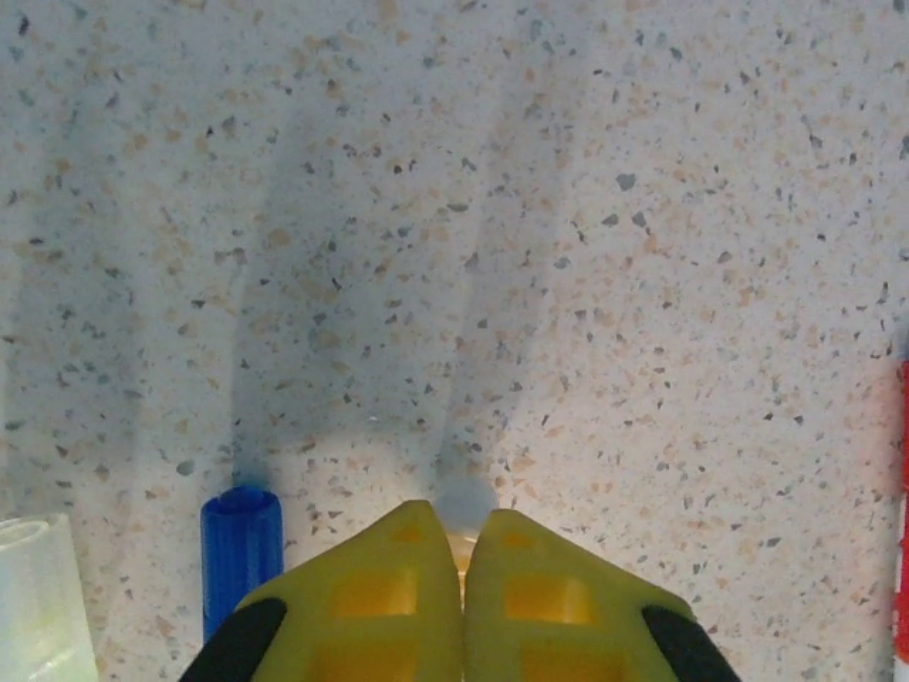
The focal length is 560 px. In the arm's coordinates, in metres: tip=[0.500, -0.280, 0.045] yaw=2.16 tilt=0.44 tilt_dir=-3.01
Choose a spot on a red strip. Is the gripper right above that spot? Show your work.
Red strip: at (901, 512)
Going straight down, the gripper lands at: (436, 488)
Gap right in the image ~ 0.121 m
Gap up in the image ~ -0.015 m
Image right, in the arm's axes = (cos(yaw), sin(yaw)) = (cos(2.16), sin(2.16)) = (-0.556, 0.831)
Image up, in the arm's axes = (-sin(yaw), cos(yaw)) = (-0.831, -0.556)
Move = gap right * image right + gap up * image up = 0.121 * (-0.556, 0.831) + (-0.015) * (-0.831, -0.556) = (-0.055, 0.109) m
Goal = tip + move = (0.500, -0.280) + (-0.055, 0.109) = (0.445, -0.171) m
Length of the move = sqrt((-0.055)**2 + 0.109**2) = 0.122 m
Lined up (within 0.02 m)? 0.122 >= 0.02, so no
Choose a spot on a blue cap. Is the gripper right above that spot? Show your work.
Blue cap: at (242, 547)
Going straight down, the gripper lands at: (436, 488)
Gap right in the image ~ -0.039 m
Gap up in the image ~ -0.006 m
Image right, in the arm's axes = (cos(yaw), sin(yaw)) = (cos(2.16), sin(2.16)) = (-0.556, 0.831)
Image up, in the arm's axes = (-sin(yaw), cos(yaw)) = (-0.831, -0.556)
Move = gap right * image right + gap up * image up = -0.039 * (-0.556, 0.831) + (-0.006) * (-0.831, -0.556) = (0.027, -0.029) m
Goal = tip + move = (0.500, -0.280) + (0.027, -0.029) = (0.527, -0.309) m
Length of the move = sqrt(0.027**2 + (-0.029)**2) = 0.040 m
Lined up (within 0.02 m)? 0.040 >= 0.02, so no
